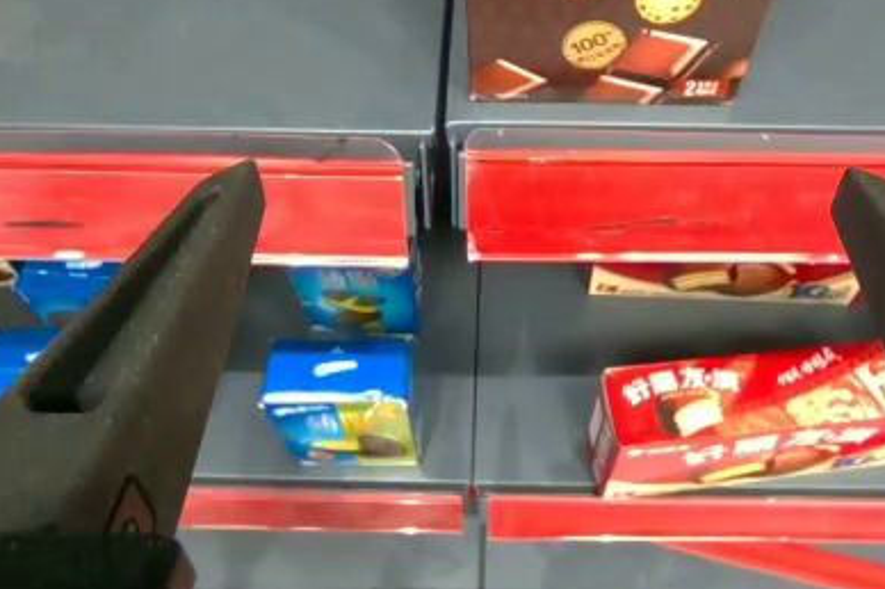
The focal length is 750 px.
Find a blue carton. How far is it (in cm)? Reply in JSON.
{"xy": [338, 382], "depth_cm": 49.0}
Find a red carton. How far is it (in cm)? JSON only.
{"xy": [715, 421], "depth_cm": 49.3}
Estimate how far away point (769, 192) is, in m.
0.247
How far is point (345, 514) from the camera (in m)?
0.573
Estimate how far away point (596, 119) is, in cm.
25.1
